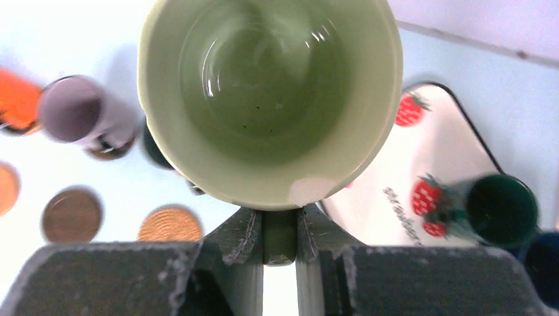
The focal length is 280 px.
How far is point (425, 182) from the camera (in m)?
0.431
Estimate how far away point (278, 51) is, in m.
0.159
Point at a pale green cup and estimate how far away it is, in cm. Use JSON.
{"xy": [270, 74], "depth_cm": 16.2}
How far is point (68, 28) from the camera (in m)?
0.488
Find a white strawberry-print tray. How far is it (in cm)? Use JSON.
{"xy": [434, 148], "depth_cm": 44.1}
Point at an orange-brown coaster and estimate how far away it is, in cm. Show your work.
Location: (171, 225)
Edge pixels: (142, 224), (199, 224)
Apparent size = 199 - 142 = 57 px
Actual size ≈ 8.6 cm
Depth = focal length * actual size / apparent size = 280 * 8.6 / 57 = 42.2 cm
